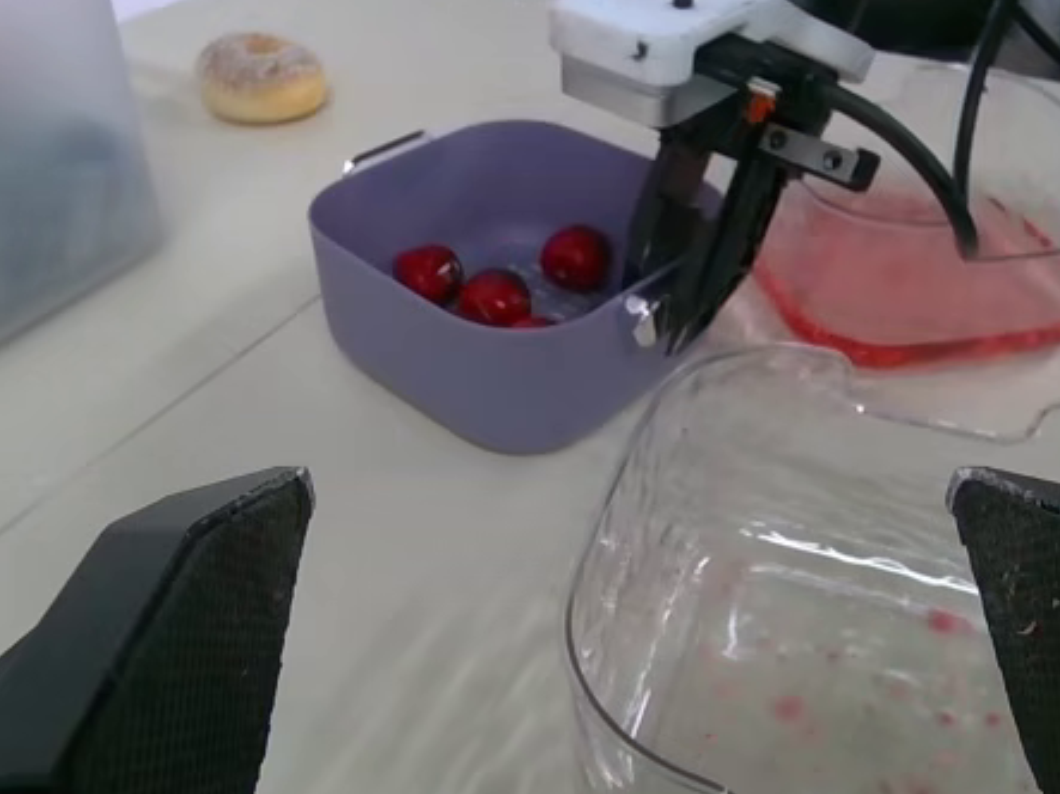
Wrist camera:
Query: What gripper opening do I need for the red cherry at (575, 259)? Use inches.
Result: 1.2 in
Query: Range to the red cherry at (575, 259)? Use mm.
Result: 409 mm
